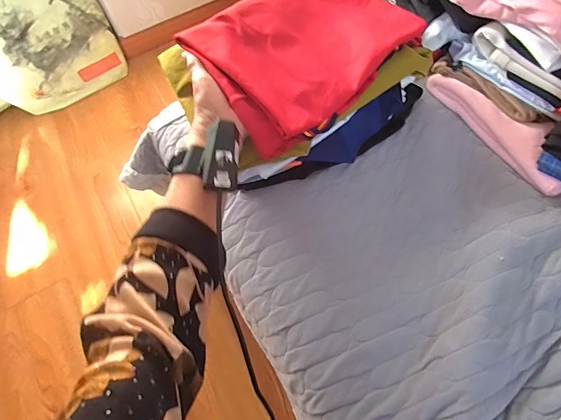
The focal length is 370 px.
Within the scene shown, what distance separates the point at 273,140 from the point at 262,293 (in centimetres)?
18.8

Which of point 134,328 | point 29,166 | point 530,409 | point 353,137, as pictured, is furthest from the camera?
point 29,166

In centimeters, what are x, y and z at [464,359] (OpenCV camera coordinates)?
(18.3, 14.8, 37.0)

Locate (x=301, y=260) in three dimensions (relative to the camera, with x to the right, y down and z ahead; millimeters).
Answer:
(26, 61, 459)

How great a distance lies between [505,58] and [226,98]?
37.4 centimetres

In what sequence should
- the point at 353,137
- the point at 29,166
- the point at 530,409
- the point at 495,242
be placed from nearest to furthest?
1. the point at 530,409
2. the point at 495,242
3. the point at 353,137
4. the point at 29,166

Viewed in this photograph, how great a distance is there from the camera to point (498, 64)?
0.48 metres

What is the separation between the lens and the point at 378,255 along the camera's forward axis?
17.63 inches

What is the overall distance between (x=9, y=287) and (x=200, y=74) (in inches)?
31.88

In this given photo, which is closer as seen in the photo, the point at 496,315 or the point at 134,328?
the point at 134,328

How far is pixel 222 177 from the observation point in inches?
14.24

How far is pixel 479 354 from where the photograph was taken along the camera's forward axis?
1.208 ft

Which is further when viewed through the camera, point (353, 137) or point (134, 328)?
point (353, 137)

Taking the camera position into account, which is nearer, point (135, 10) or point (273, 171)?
point (273, 171)

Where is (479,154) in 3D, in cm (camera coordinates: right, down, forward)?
(27.2, -7.6, 49.4)

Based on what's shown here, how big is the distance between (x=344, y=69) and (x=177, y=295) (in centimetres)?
33.2

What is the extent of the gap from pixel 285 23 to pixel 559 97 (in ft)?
1.21

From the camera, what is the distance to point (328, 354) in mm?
417

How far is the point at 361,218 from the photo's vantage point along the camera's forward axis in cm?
47.2

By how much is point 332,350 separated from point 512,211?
268 mm

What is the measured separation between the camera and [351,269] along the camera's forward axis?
441mm

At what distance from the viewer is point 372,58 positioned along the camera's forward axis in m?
0.45

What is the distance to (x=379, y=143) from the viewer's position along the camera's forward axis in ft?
1.70
